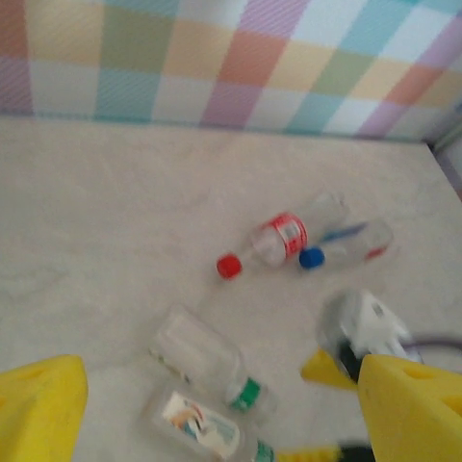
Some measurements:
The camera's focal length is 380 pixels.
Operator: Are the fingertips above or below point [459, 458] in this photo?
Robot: In the photo, the fingertips are above point [459, 458].
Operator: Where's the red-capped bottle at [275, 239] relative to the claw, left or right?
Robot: For the red-capped bottle at [275, 239], it's right.
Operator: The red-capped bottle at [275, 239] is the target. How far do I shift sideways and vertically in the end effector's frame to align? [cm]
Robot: Shift 7.3cm to the right and 15.2cm down.
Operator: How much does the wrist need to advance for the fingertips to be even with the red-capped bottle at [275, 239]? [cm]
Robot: Approx. 37.0cm.
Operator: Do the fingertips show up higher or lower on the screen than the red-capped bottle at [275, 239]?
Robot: The fingertips are lower in the photo.
